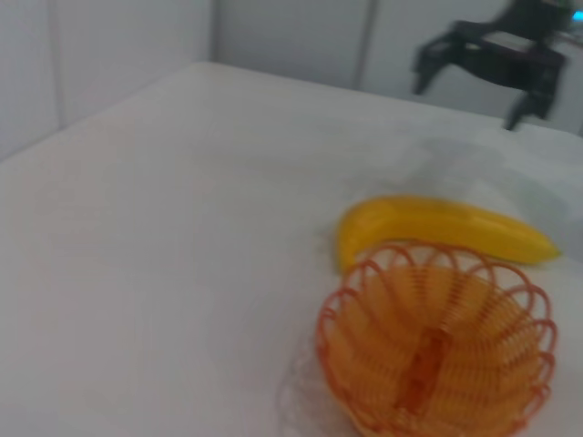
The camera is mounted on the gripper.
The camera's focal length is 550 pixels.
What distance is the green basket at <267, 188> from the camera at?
Not found.

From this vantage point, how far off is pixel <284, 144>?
62.0 cm.

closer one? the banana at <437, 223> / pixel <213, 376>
Pixel <213, 376>.

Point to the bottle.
Bottle not visible.

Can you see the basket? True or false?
True.

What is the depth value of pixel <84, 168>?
52.9 cm.

